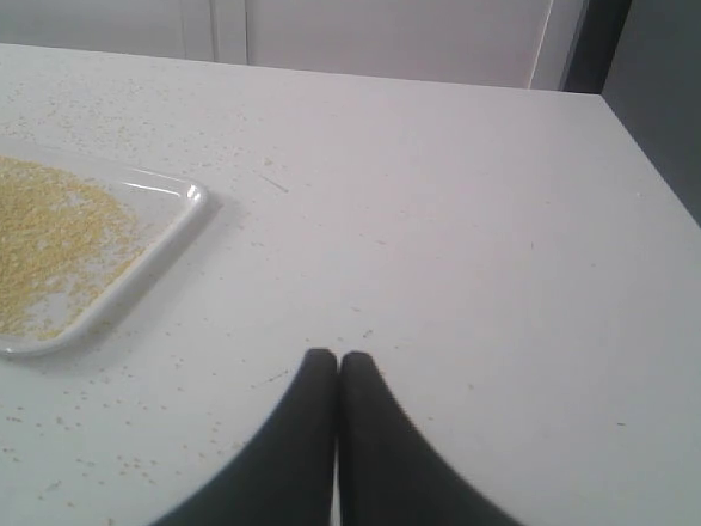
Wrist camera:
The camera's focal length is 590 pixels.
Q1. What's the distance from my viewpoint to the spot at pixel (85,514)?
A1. 26.3 centimeters

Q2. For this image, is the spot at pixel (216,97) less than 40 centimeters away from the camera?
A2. no

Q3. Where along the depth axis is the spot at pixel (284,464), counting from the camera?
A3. 7.7 centimeters

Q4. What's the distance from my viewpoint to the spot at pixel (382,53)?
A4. 79.1 centimeters

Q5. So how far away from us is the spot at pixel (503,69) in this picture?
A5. 78.7 centimeters

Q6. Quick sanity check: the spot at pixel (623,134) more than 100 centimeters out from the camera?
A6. no

